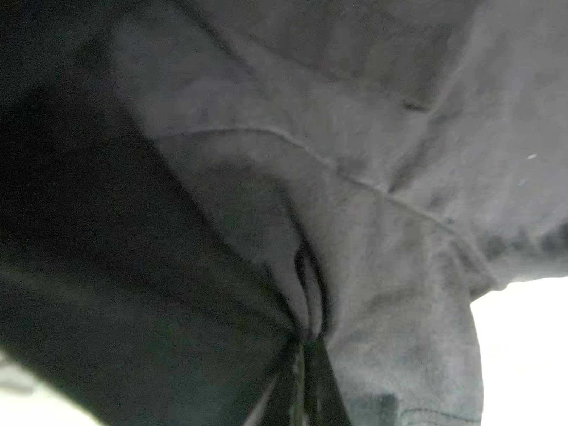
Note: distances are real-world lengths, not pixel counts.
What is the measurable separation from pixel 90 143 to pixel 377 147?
0.290 ft

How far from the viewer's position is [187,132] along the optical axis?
2.92 inches

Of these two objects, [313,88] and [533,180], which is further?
[533,180]

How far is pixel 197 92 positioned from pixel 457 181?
98 millimetres

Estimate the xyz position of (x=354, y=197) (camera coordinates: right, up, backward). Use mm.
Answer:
(27, 5, -87)

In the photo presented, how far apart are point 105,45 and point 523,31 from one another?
13.7cm

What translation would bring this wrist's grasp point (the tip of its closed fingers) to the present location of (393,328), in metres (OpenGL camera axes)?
(0.042, 0.002, -0.011)

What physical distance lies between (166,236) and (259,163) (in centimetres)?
3.9

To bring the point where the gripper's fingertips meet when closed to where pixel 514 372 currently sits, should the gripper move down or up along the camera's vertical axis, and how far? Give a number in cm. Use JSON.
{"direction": "down", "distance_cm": 4.3}

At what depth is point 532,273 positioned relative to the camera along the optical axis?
116 millimetres

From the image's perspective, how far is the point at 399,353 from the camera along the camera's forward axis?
0.108 metres

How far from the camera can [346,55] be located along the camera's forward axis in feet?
0.249

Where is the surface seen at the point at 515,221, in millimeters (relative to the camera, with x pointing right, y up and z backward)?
(112, -4, -106)

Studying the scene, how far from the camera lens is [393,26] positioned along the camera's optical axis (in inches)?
2.93

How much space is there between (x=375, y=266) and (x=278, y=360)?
5.2 centimetres

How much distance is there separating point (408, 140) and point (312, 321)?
0.074 metres

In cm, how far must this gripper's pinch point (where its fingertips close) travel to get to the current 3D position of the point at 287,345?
0.7

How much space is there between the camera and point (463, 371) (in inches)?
4.71

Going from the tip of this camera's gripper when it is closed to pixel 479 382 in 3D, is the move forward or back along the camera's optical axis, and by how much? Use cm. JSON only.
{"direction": "forward", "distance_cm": 3.2}

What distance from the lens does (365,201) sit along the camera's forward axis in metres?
0.088

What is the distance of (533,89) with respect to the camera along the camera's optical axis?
89mm

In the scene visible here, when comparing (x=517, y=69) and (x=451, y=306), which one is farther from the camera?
(x=451, y=306)

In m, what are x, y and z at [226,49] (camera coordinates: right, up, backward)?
(-0.016, 0.044, -0.071)

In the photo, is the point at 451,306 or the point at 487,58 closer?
the point at 487,58

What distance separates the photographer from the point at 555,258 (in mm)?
116
